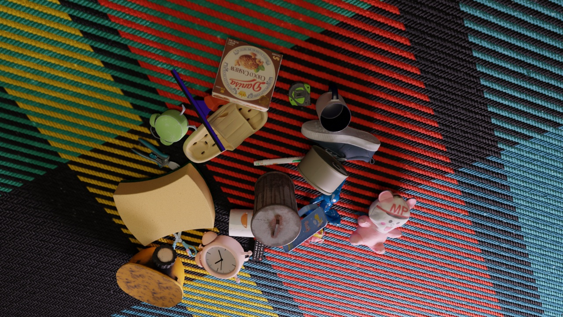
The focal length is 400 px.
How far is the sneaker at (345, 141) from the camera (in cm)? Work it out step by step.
Opposite edges: (301, 127), (376, 150)
Actual size across the line of sight ~ 21.6 cm
Size in the image = sqrt((376 - 301)**2 + (150 - 127)**2) = 78 px
Distance = focal length * actual size / size in the image = 400 * 21.6 / 78 = 110.8 cm
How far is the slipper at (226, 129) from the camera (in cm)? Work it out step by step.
Opposite edges: (189, 160), (254, 109)
Actual size across the line of sight ~ 22.1 cm
Size in the image = sqrt((254 - 189)**2 + (160 - 109)**2) = 83 px
Distance = focal length * actual size / size in the image = 400 * 22.1 / 83 = 106.5 cm
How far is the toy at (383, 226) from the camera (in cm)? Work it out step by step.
Opposite edges: (399, 195), (374, 251)
Actual size across the line of sight ~ 18.6 cm
Size in the image = sqrt((399 - 374)**2 + (251 - 195)**2) = 61 px
Distance = focal length * actual size / size in the image = 400 * 18.6 / 61 = 122.0 cm
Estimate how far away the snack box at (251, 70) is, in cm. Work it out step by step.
Opposite edges: (255, 46), (238, 104)
Actual size across the line of sight ~ 15.0 cm
Size in the image = sqrt((255 - 238)**2 + (104 - 46)**2) = 60 px
Distance = focal length * actual size / size in the image = 400 * 15.0 / 60 = 100.0 cm
